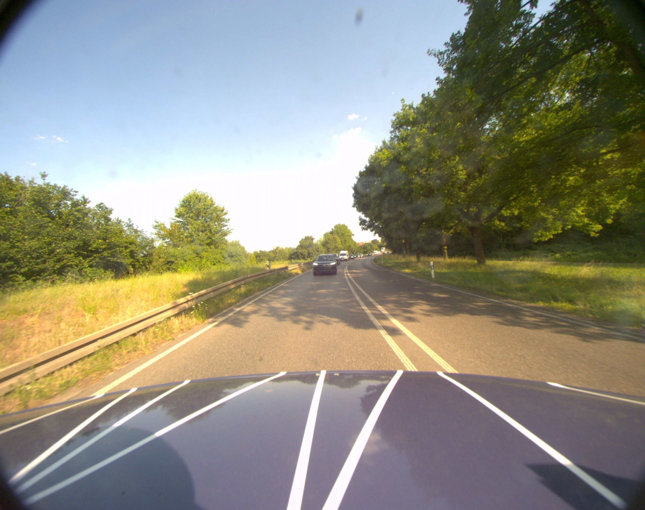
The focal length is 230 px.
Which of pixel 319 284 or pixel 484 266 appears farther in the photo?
pixel 484 266

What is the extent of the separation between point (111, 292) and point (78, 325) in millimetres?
2029

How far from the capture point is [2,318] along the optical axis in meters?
4.50

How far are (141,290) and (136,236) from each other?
42.1 ft

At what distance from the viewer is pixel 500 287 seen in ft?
31.9

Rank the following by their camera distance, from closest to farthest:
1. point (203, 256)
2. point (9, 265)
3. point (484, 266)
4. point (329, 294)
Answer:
point (329, 294)
point (9, 265)
point (484, 266)
point (203, 256)

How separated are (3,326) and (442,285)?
14.1 metres

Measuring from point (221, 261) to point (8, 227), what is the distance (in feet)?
46.8

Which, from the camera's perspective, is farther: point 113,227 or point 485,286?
point 113,227

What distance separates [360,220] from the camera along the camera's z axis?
29.4 m

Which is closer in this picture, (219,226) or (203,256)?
(203,256)

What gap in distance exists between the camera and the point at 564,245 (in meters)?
27.0

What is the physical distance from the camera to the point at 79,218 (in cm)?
1320

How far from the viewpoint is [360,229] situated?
29.3 m

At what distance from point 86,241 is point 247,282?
35.0 feet

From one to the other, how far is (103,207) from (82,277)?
4.61 metres

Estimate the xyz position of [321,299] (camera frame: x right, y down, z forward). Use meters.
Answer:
(-0.08, 1.59, 8.61)

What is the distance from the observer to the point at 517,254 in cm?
2892

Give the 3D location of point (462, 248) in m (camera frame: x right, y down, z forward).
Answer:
(24.51, -1.54, 39.89)

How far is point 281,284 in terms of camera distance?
1357cm

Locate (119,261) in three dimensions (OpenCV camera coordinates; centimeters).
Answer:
(-1403, 25, 1554)

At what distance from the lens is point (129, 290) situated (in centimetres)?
789

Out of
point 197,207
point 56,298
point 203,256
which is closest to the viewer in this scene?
point 56,298
